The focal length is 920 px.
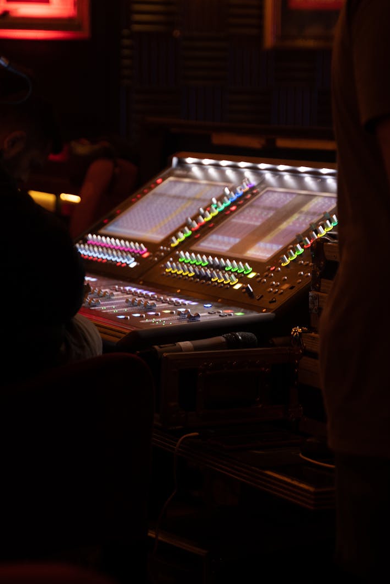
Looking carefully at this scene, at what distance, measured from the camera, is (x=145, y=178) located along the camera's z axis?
11.4ft

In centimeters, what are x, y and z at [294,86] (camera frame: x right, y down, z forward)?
(71, -147, 652)

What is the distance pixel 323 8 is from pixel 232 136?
359cm

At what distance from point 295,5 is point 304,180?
3.74m

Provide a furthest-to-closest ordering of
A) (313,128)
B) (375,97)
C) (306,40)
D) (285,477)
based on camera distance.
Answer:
(306,40) → (313,128) → (285,477) → (375,97)

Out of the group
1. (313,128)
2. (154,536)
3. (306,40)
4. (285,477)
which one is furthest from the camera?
(306,40)

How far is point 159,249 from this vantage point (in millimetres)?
2977

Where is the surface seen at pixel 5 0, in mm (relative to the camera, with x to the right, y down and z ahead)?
(-1244, -1915, 6012)

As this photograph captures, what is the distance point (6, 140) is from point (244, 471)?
142cm

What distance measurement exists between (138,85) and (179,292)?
411 cm

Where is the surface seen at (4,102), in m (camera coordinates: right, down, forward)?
(-0.51, -0.51, 2.45)

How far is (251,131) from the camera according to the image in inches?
115

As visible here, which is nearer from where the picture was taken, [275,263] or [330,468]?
[330,468]

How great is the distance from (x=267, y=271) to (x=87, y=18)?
12.7 ft

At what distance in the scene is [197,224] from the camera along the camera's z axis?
2.96 m

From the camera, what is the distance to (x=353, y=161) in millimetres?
1256

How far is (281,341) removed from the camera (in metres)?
2.22

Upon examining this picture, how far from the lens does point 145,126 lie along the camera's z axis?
337cm

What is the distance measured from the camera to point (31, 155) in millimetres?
2991

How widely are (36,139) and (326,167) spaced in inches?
37.4

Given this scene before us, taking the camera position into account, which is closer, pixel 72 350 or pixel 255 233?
pixel 72 350

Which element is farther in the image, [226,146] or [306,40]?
[306,40]

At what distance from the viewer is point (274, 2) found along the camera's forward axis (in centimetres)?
622
